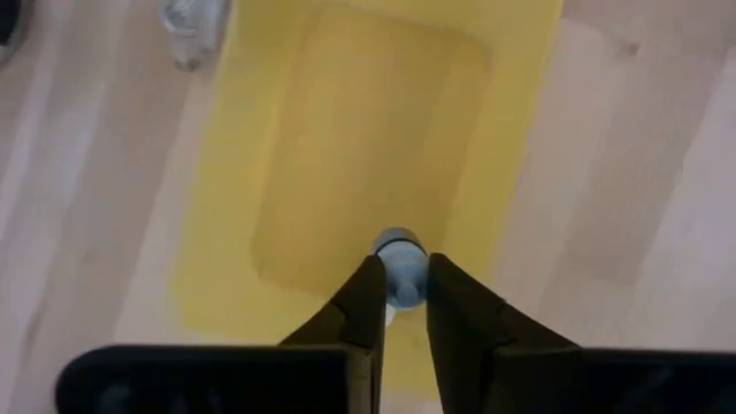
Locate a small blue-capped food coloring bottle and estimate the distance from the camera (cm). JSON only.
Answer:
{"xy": [400, 263], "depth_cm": 10.4}

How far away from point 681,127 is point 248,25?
0.245 meters

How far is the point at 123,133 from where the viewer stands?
21.2 cm

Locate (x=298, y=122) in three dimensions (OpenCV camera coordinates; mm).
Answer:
(-41, -50, 209)

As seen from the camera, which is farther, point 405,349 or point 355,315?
point 405,349

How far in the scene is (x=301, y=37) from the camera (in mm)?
207

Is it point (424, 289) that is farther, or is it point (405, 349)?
point (405, 349)

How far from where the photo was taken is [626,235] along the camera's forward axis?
205mm

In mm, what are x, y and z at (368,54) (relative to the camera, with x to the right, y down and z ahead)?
(-2, -87, 206)

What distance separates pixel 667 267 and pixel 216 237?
0.836 feet

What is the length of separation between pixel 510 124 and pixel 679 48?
9.8 centimetres

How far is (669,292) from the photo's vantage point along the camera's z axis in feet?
0.676

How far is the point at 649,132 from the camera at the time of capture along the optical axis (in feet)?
0.663

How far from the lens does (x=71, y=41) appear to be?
211mm

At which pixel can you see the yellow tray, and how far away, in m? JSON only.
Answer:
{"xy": [344, 137], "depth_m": 0.209}

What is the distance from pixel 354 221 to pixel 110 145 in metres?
0.147

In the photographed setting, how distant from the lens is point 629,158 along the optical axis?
0.667ft

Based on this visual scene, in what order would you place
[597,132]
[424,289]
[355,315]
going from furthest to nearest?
[597,132], [424,289], [355,315]

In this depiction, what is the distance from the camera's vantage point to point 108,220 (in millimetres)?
214
